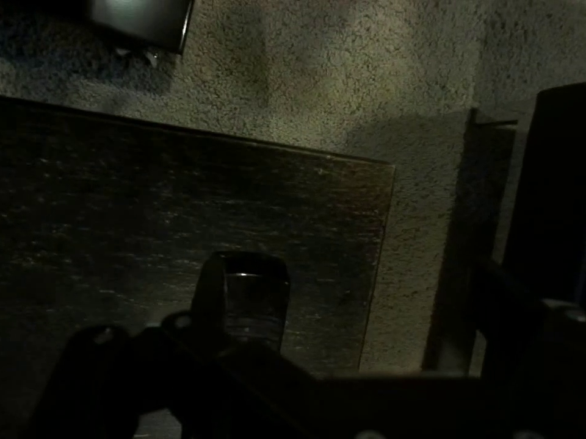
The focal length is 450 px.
What's the depth to pixel (371,292)? In cm, please.
Answer: 33.0 cm or so.
Along the viewing direction, how far away is pixel (188,212)? In cm, please.
Answer: That's 28.4 cm.
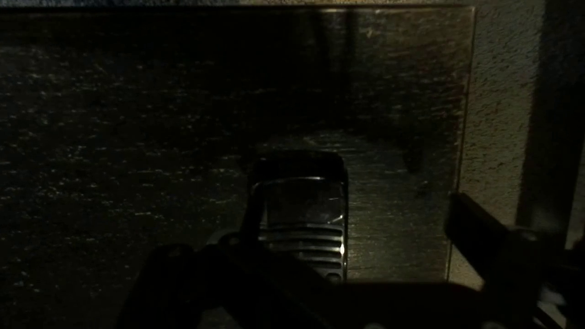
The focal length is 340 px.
What's the depth to pixel (251,188)? In cm, please.
Answer: 18.2 cm or so.
Along the viewing direction, how far away is pixel (432,84)? In cm, please.
Answer: That's 18.0 cm.
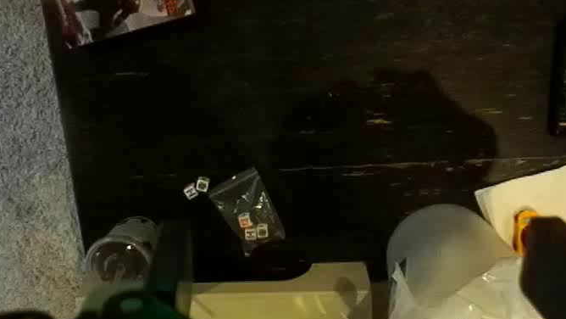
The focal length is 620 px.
What's the depth to pixel (506,173)? In cm, please.
Answer: 89.4 cm or so.
Along the viewing direction, how far away is pixel (208,286)? In cm, please.
Answer: That's 92.6 cm.
